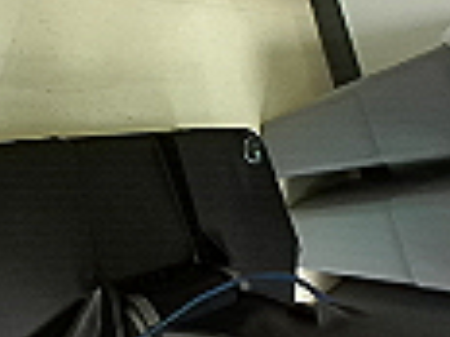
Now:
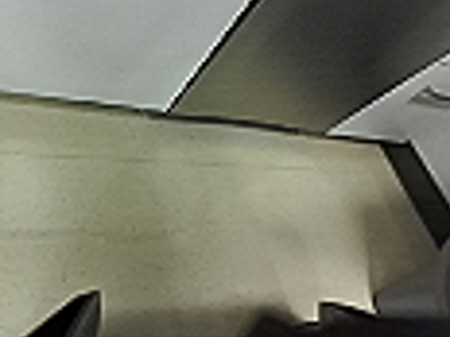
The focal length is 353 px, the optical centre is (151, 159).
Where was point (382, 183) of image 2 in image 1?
[297, 26]
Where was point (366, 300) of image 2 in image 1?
[254, 128]
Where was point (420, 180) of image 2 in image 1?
[334, 23]
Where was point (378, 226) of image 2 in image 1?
[283, 67]
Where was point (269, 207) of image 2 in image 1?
[173, 41]
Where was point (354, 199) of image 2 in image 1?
[266, 40]
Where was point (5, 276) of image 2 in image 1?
out of view
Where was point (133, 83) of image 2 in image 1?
out of view
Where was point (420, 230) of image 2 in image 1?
[325, 73]
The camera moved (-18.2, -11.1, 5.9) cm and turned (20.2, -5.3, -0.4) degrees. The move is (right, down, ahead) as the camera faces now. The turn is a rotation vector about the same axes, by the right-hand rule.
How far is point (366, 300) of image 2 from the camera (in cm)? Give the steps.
In image 1: (254, 128)
Lens distortion: small
Corrected for the turn = (254, 128) rotated by (-20.2, 5.3, 0.4) degrees = (295, 257)
Shift in x = 295 - 366 = -71 px
Pixels from centre = 295 - 151 = 144 px
Depth = (focal length × move right - pixels from centre × move ahead) / shift = (353 × (-18.2) - 144 × 5.9) / (-71) = (-6424.6 - 849.6) / (-71) = -7274.2 / (-71) = 102.5 cm
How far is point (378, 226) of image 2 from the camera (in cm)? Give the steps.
In image 1: (283, 67)
Lens distortion: small
Corrected for the turn = (283, 67) rotated by (-20.2, 5.3, 0.4) degrees = (318, 194)
Shift in x = 318 - 378 = -60 px
Pixels from centre = 318 - 151 = 167 px
Depth = (focal length × move right - pixels from centre × move ahead) / shift = (353 × (-18.2) - 167 × 5.9) / (-60) = (-6424.6 - 985.3) / (-60) = -7409.9 / (-60) = 123.5 cm
